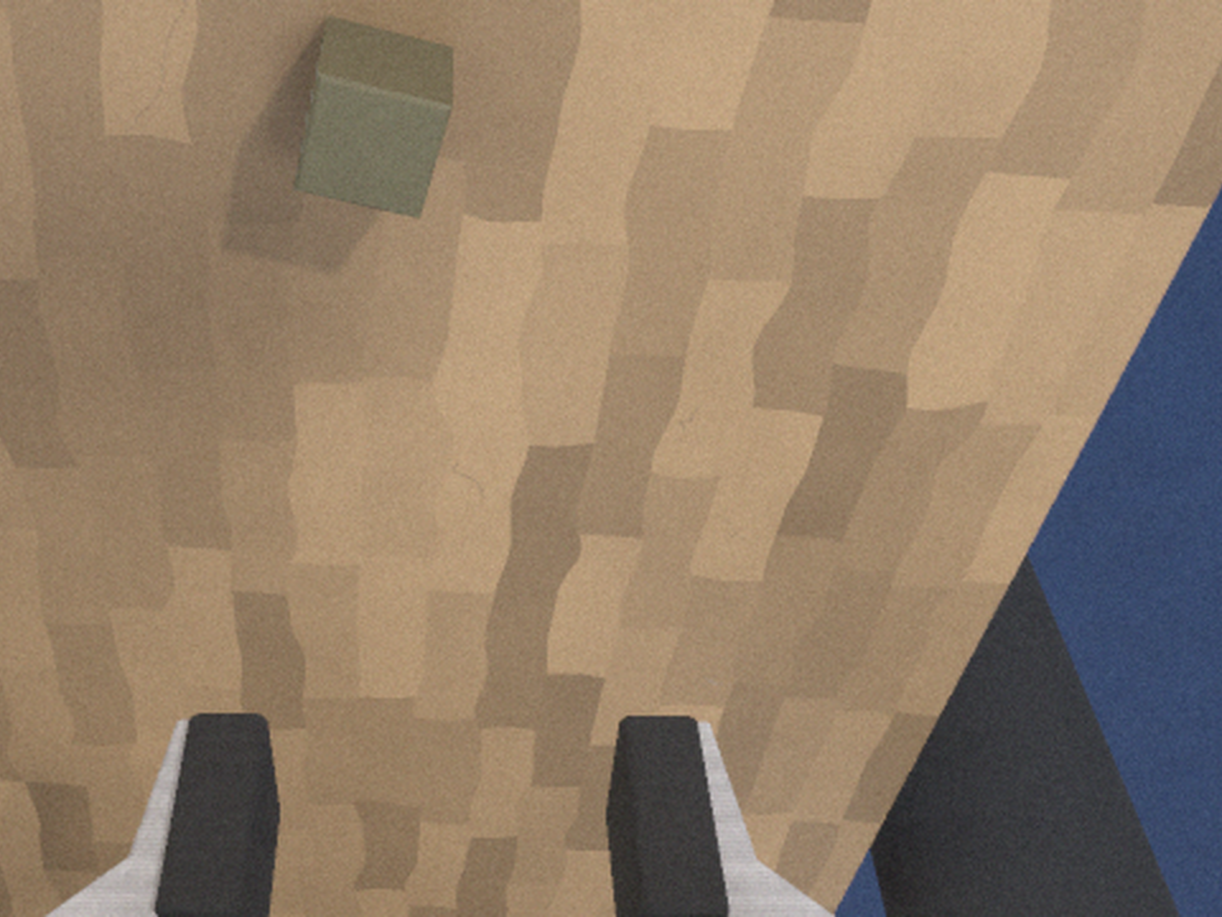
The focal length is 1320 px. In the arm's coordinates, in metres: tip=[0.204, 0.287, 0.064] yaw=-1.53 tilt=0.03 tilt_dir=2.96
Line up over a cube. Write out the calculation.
Cube: at (375, 118)
Spot straight below the gripper: (452, 91)
Gap right in the image: about -0.013 m
Gap up in the image: about 0.007 m (as if seen from straight overhead; perspective puts the point's pixel below the landing spot)
Image right, in the arm's axes = (cos(yaw), sin(yaw)) = (cos(-1.53), sin(-1.53)) = (0.041, -0.999)
Image up, in the arm's axes = (-sin(yaw), cos(yaw)) = (0.999, 0.041)
Move = gap right * image right + gap up * image up = -0.013 * (0.041, -0.999) + 0.007 * (0.999, 0.041) = (0.006, 0.013) m
Goal = tip + move = (0.204, 0.287) + (0.006, 0.013) = (0.210, 0.300) m
Distance to move = sqrt(0.006^2 + 0.013^2) = 0.014 m
Lined up to begin with (within 0.02 m)? 0.014 < 0.02, so yes
